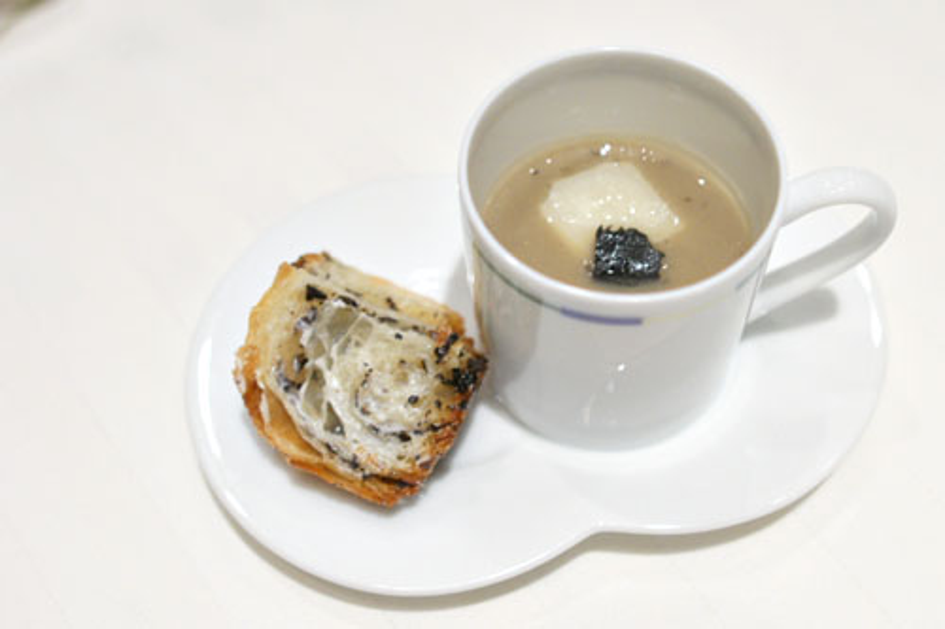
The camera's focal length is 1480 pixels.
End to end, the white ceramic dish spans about sixteen centimetres.
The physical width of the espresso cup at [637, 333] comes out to eight centimetres.
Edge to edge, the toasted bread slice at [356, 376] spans six centimetres.
